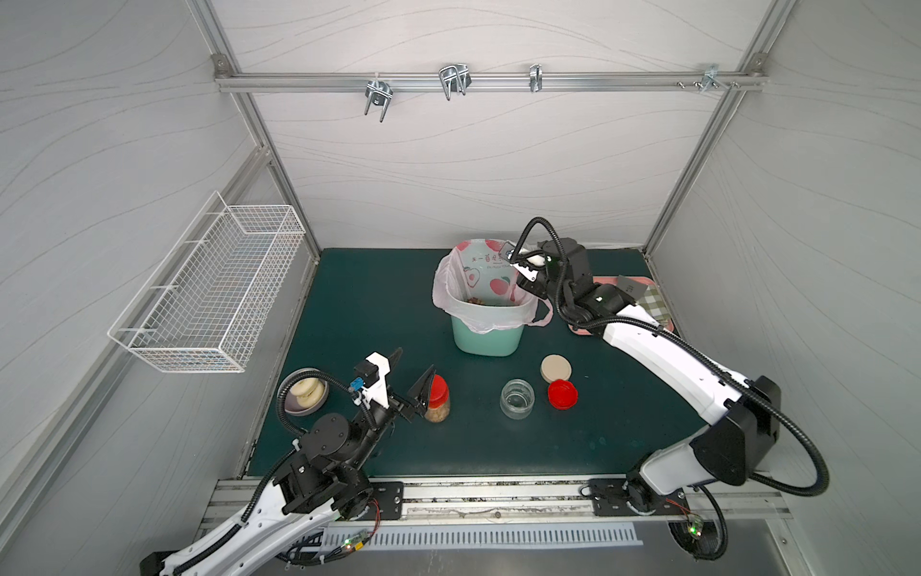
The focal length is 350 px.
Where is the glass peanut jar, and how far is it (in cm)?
(517, 396), 90.4 cm
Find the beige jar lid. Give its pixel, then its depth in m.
(555, 366), 0.942 m
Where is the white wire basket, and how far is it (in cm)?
(215, 300), 70.2 cm
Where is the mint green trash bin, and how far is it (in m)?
(505, 341), 0.933 m
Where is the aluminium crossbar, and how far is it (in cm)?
(675, 81), 81.3 cm
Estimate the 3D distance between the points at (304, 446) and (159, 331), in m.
0.346
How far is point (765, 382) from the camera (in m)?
0.446
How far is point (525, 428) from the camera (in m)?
0.858
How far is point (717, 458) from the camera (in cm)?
45.6
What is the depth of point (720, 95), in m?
0.887
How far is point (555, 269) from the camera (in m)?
0.581
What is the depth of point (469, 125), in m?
0.930
